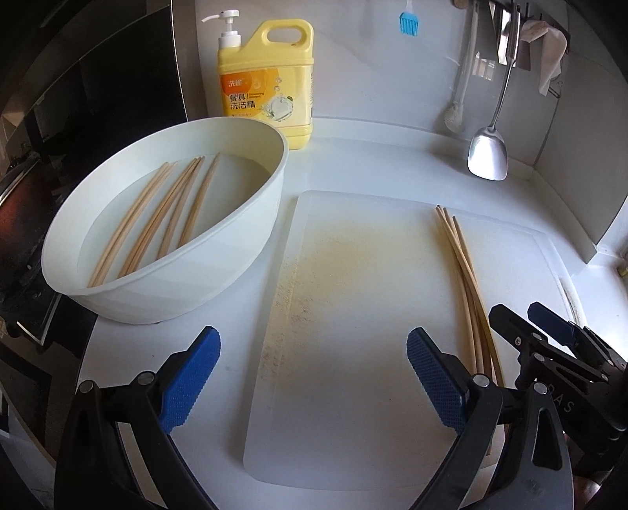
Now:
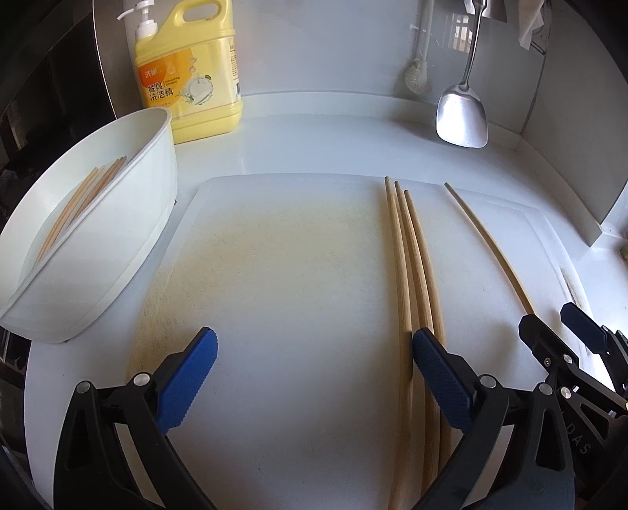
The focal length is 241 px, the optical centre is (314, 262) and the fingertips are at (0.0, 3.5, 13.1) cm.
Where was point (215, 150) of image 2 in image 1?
[292, 165]
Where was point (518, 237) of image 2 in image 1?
[529, 255]
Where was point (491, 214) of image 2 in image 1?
[509, 237]
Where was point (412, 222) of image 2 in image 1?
[461, 243]
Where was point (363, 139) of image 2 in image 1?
[414, 171]
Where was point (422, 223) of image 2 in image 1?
[466, 244]
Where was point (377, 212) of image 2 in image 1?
[434, 234]
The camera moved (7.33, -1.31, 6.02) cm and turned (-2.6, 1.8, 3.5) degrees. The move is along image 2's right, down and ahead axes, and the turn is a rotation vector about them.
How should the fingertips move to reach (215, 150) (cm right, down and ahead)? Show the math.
Match in image 1: (292, 165)
Lens distortion: too large to triangulate
Estimated depth: about 25.4 cm
Right of the camera: about -12.0 cm
Down from the camera: about -13.7 cm
Offset = (right, down, depth) - fingertips = (-12.0, -13.7, 25.4) - (0.0, 3.5, 13.1) = (-12.0, -17.2, 12.3) cm
Between the fingers? no
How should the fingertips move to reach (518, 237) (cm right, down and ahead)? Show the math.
Match in image 1: (529, 255)
Lens distortion: too large to triangulate
Estimated depth: about 16.3 cm
Right of the camera: about 19.0 cm
Down from the camera: about -2.3 cm
Offset = (right, down, depth) - fingertips = (19.0, -2.3, 16.3) - (0.0, 3.5, 13.1) = (19.0, -5.8, 3.2) cm
Between the fingers? no
